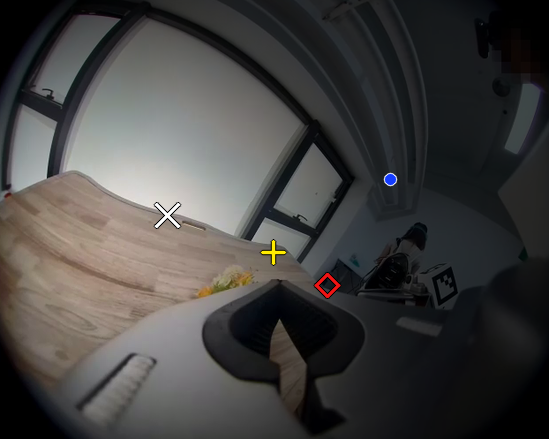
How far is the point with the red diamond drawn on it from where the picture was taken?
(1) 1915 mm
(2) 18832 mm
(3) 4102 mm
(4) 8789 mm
(1) 1915 mm
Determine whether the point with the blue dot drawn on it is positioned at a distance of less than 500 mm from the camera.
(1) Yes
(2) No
(2) No
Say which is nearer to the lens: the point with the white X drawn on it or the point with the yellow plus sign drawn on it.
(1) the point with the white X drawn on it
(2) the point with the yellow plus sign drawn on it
(1) the point with the white X drawn on it
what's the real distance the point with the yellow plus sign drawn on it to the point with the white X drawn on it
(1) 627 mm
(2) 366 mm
(1) 627 mm
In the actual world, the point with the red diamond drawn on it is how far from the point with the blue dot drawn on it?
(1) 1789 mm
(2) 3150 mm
(1) 1789 mm
